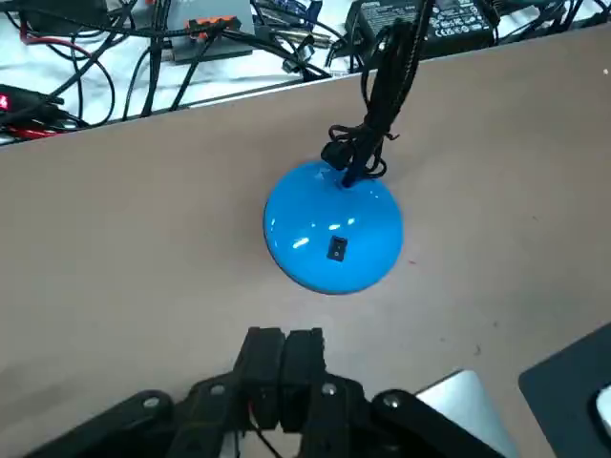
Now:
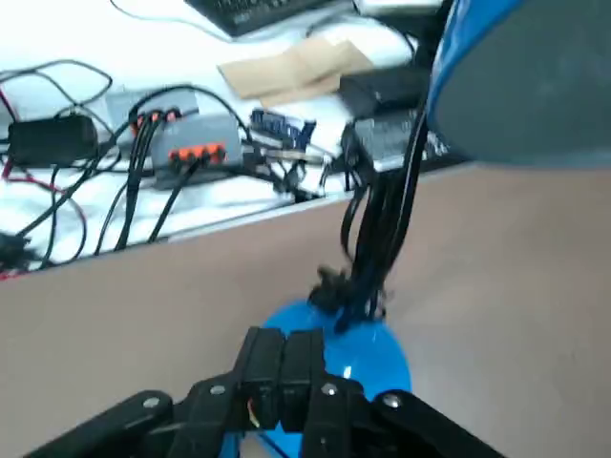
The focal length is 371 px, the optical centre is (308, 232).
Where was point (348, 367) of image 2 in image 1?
[352, 219]
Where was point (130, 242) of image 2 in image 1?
[154, 109]
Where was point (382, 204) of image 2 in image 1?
[396, 50]
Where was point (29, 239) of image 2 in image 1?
[62, 100]
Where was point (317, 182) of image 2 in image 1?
[323, 62]
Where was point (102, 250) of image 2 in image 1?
[129, 115]
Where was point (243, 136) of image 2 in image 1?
[254, 13]
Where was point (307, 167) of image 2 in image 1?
[315, 46]
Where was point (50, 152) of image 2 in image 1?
[62, 17]
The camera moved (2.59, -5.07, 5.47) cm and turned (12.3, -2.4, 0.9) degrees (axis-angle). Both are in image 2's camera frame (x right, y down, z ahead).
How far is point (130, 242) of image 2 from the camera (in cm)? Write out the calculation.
Match in image 1: (154, 109)
Lens distortion: small
With the camera's turn undone = (154, 109) rotated by (-12.3, 2.4, -0.9) degrees = (177, 196)
Disparity in x = 177 - 130 = 47 px
Pixels from centre = 177 - 308 = -131 px
Depth = (focal length * move right - pixels from centre * move ahead) / disparity = (371 * 2.59 - (-131) * 5.47) / 47 = (960.89 - (-716.57)) / 47 = 1677.46 / 47 = 35.7 cm
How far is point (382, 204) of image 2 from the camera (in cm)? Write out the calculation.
Match in image 1: (396, 50)
Lens distortion: small
With the camera's turn undone = (396, 50) rotated by (-12.3, 2.4, -0.9) degrees = (403, 138)
Disparity in y = 138 - 204 = -66 px
Pixels from centre = 138 - 232 = -94 px
Depth = (focal length * move down - pixels from centre * move ahead) / disparity = (371 * (-5.07) - (-94) * 5.47) / (-66) = (-1880.97 - (-514.18)) / (-66) = -1366.79 / (-66) = 20.7 cm
